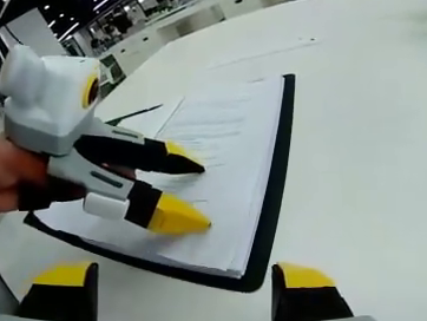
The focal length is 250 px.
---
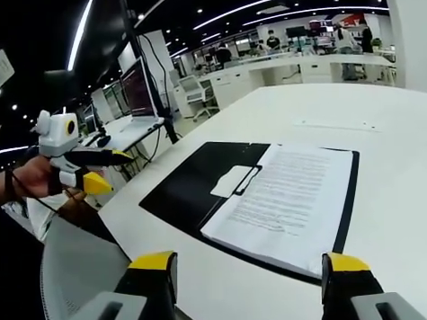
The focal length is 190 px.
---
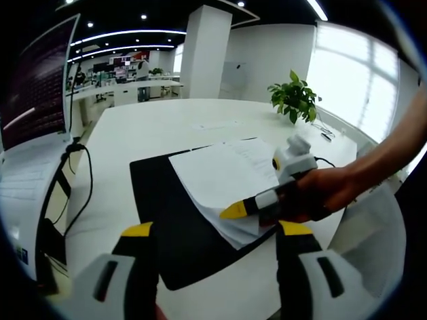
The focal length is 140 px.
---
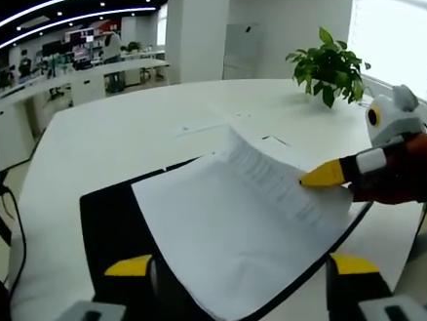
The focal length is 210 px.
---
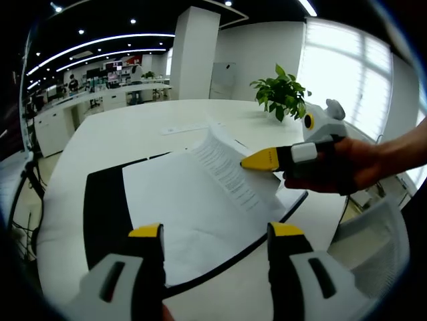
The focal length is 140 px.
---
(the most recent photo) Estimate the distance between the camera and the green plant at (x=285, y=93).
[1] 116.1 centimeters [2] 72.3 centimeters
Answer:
[2]
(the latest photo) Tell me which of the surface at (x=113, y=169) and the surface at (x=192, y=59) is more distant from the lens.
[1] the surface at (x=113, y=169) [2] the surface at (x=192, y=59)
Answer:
[2]
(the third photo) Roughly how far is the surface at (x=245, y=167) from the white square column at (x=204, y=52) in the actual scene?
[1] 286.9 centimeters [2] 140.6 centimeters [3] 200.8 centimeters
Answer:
[1]
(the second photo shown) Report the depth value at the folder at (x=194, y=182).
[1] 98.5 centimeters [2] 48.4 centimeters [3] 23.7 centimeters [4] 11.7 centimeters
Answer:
[2]
